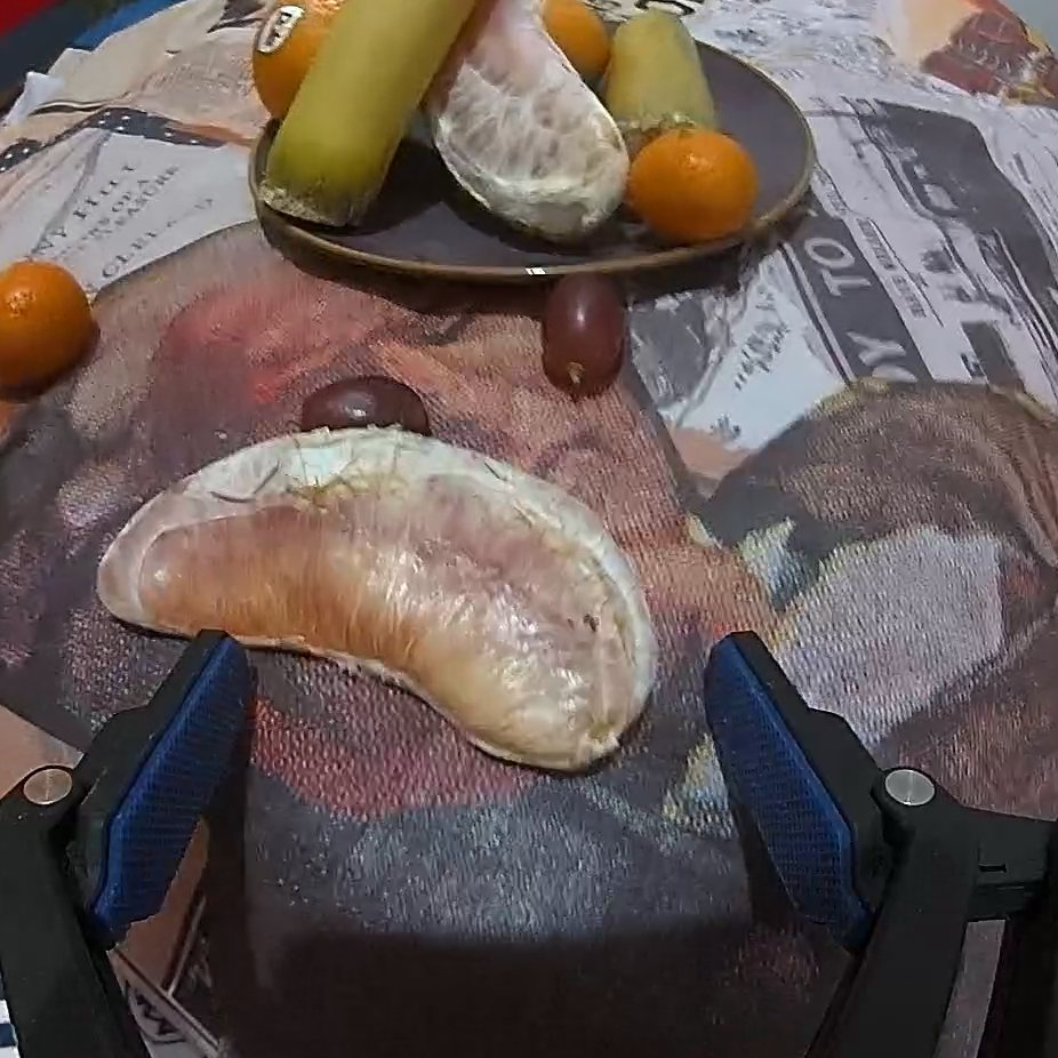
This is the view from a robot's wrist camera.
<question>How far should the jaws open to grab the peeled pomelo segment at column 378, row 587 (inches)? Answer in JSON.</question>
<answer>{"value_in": 1.6}</answer>
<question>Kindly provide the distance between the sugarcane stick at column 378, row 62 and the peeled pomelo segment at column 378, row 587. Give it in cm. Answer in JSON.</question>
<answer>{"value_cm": 14.6}</answer>
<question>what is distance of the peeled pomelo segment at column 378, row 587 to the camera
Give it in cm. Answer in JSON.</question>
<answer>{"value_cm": 11.5}</answer>
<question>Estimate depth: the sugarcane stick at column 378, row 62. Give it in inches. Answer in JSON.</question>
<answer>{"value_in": 6.9}</answer>
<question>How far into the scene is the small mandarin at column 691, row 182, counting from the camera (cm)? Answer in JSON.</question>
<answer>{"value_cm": 15.7}</answer>
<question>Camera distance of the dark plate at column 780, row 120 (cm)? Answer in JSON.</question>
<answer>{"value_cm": 20.8}</answer>
